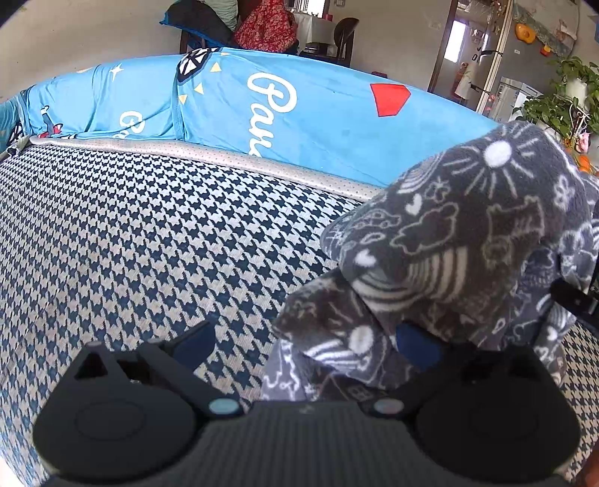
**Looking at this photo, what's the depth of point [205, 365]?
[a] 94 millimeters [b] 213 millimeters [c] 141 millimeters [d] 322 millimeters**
b

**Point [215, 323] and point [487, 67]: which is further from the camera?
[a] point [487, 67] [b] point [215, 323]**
a

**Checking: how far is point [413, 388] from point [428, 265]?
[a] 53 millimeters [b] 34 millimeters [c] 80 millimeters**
c

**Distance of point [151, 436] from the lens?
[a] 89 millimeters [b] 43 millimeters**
b

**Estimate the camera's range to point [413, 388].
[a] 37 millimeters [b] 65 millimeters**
b

